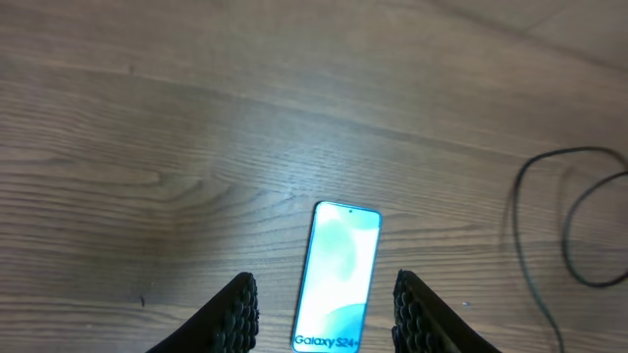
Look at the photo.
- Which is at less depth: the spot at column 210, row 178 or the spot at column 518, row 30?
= spot at column 210, row 178
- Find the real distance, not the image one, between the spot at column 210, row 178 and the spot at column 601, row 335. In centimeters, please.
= 56.9
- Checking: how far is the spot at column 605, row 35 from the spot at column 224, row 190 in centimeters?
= 56.8
